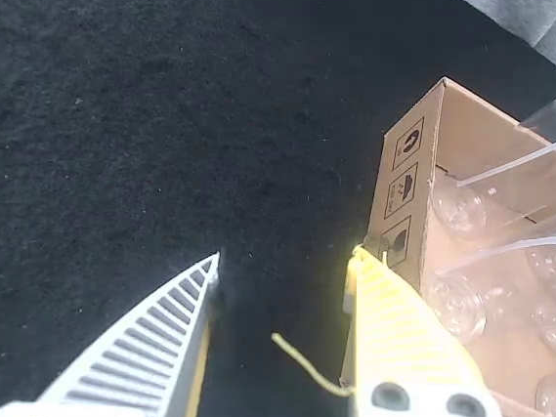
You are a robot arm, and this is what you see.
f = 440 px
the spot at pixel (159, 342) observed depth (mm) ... 96
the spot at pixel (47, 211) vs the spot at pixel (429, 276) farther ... spot at pixel (429, 276)
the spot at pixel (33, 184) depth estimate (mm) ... 174
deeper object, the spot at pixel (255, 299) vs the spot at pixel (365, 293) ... spot at pixel (255, 299)
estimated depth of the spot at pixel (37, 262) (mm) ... 163
